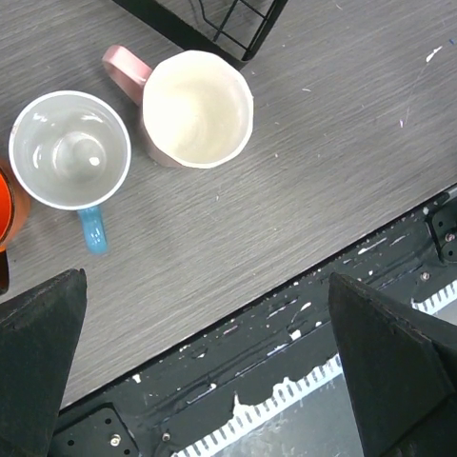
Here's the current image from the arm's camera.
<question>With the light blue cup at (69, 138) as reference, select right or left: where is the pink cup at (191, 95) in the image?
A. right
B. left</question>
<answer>A</answer>
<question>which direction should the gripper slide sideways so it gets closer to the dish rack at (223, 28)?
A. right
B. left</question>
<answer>A</answer>
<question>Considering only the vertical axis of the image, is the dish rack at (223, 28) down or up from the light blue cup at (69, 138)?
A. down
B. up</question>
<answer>B</answer>
